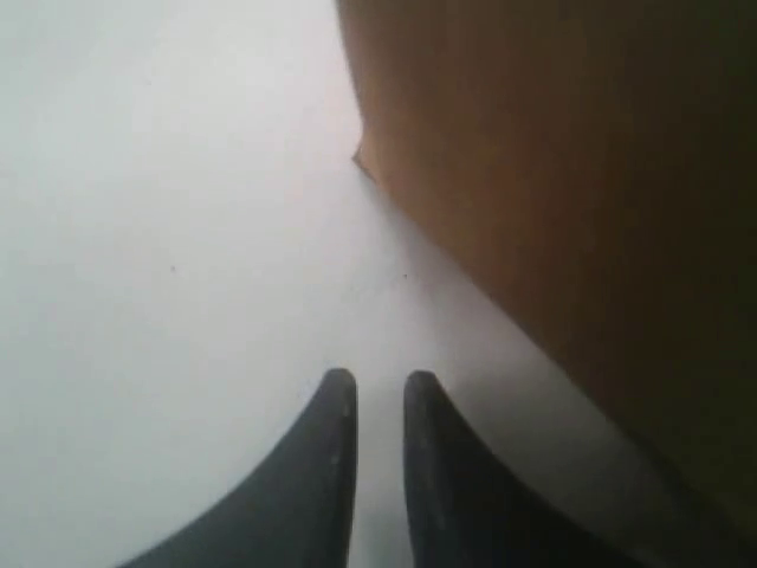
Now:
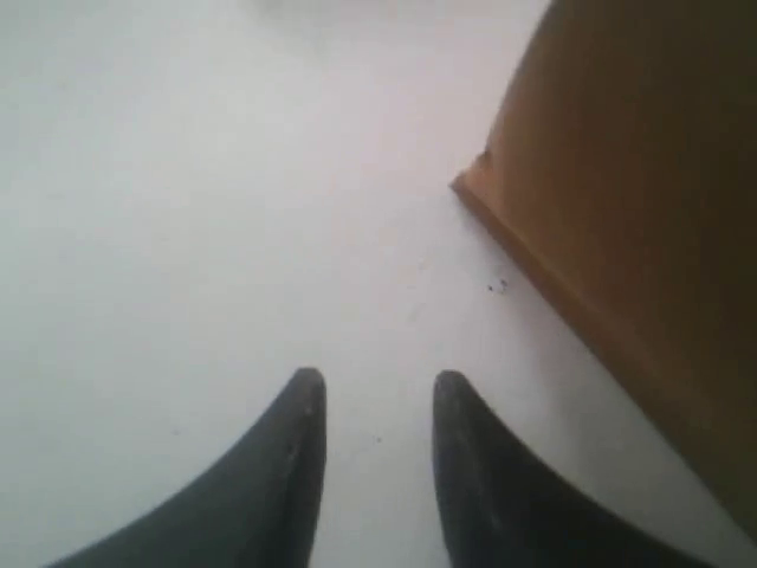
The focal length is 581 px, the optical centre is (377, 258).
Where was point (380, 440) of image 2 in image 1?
[406, 277]
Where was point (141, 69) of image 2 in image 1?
out of view
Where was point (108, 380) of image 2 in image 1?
[87, 210]
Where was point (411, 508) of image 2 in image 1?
[443, 350]
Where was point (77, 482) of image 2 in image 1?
[59, 324]
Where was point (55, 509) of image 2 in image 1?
[35, 354]
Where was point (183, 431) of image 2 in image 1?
[178, 267]
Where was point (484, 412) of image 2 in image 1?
on the gripper
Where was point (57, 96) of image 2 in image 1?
out of view
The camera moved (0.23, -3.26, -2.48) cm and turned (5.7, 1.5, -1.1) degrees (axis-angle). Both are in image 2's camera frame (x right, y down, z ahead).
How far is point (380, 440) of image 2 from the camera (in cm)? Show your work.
Same point in image 1: (406, 277)
Lens distortion: small
Corrected for the turn = (406, 277) rotated by (-5.7, -1.5, 1.1) degrees = (390, 336)
Disparity in y = 336 - 440 = -104 px
Pixels from centre = 336 - 258 = 78 px
Depth = (focal length * move down - pixels from centre * move ahead) / disparity = (581 * (-3.26) - 78 * (-2.48)) / (-104) = (-1894.06 - (-193.44)) / (-104) = -1700.62 / (-104) = 16.4 cm
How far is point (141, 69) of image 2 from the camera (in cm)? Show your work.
Same point in image 1: out of view, so can't triangulate
Depth ~ 17.9 cm
